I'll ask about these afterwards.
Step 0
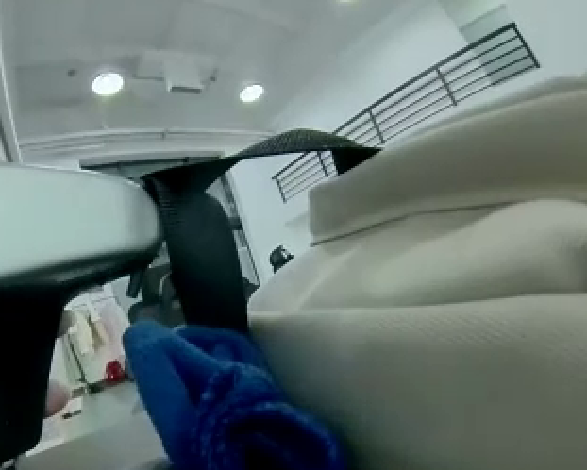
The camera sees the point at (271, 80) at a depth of 657 centimeters.
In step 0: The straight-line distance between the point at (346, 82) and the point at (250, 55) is 205 centimeters.
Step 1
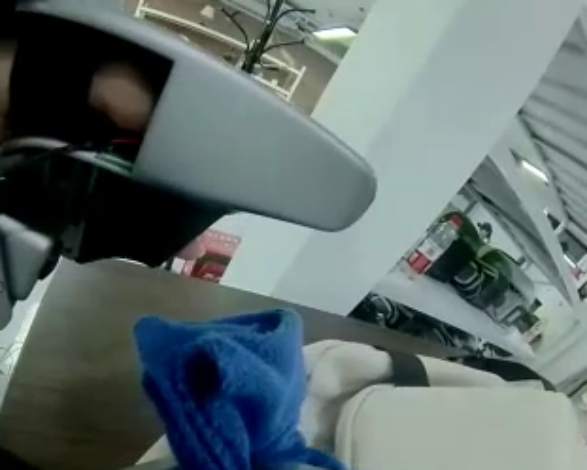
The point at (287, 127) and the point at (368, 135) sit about 38 centimeters from each other.
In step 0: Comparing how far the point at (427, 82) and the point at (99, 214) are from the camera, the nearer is the point at (99, 214).
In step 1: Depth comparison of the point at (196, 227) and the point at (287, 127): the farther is the point at (196, 227).
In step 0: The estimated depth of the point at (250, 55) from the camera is 584 centimeters.
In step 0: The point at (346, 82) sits 622 centimeters from the camera.
